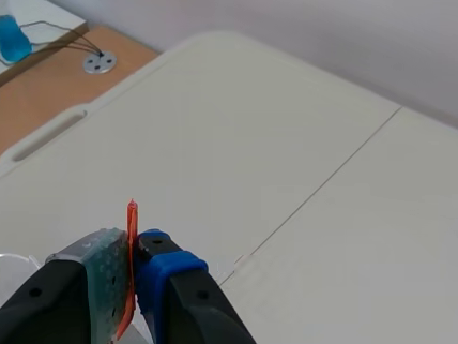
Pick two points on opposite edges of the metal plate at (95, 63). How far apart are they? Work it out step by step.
Physical size ≈ 7.2 cm
Edge pixels: (84, 62), (116, 62)
Apparent size = 116 − 84 = 32 px
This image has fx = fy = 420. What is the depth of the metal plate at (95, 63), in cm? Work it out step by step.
Depth = focal length × physical size / apparent size = 420 × 7.2 / 32 = 94.5 cm
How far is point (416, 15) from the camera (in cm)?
49.0
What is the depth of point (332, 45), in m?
0.598
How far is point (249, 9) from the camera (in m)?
0.661
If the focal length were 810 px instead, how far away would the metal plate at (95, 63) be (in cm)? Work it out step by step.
Depth = focal length × physical size / apparent size = 810 × 7.2 / 32 = 182.2 cm
